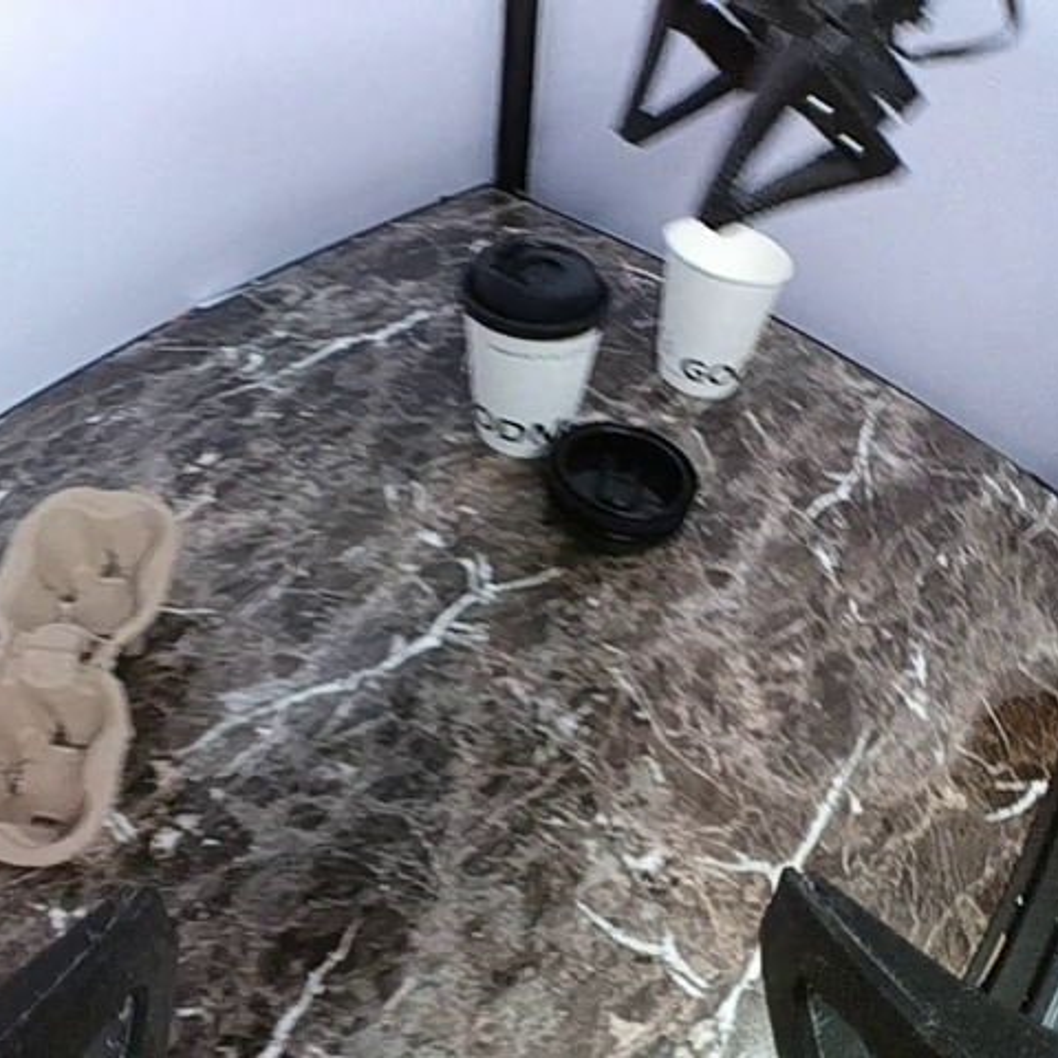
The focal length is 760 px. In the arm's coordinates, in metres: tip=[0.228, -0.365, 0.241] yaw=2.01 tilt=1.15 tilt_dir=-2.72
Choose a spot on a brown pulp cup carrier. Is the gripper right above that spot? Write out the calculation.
Brown pulp cup carrier: at (23, 770)
Going straight down, the gripper lands at: (446, 1038)
Error right in the picture ≈ -0.217 m
Error up in the picture ≈ 0.111 m
Picture right, in the arm's axes = (cos(yaw), sin(yaw)) = (cos(2.01), sin(2.01)) = (-0.425, 0.905)
Picture up, in the arm's axes = (-sin(yaw), cos(yaw)) = (-0.905, -0.425)
Move = error right * picture right + error up * picture up = -0.217 * (-0.425, 0.905) + 0.111 * (-0.905, -0.425) = (-0.008, -0.244) m
Target = tip + move = (0.228, -0.365) + (-0.008, -0.244) = (0.220, -0.609) m
Length of the move = sqrt((-0.008)^2 + (-0.244)^2) = 0.244 m
Lined up (within 0.02 m)? 0.244 >= 0.02, so no
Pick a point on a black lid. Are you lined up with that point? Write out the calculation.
Black lid: at (527, 287)
Going straight down, the gripper lands at: (446, 1038)
Error right in the picture ≈ 0.042 m
Error up in the picture ≈ 0.343 m
Picture right, in the arm's axes = (cos(yaw), sin(yaw)) = (cos(2.01), sin(2.01)) = (-0.425, 0.905)
Picture up, in the arm's axes = (-sin(yaw), cos(yaw)) = (-0.905, -0.425)
Move = error right * picture right + error up * picture up = 0.042 * (-0.425, 0.905) + 0.343 * (-0.905, -0.425) = (-0.328, -0.108) m
Target = tip + move = (0.228, -0.365) + (-0.328, -0.108) = (-0.100, -0.473) m
Length of the move = sqrt((-0.328)^2 + (-0.108)^2) = 0.345 m
Lined up (within 0.02 m)? 0.345 >= 0.02, so no
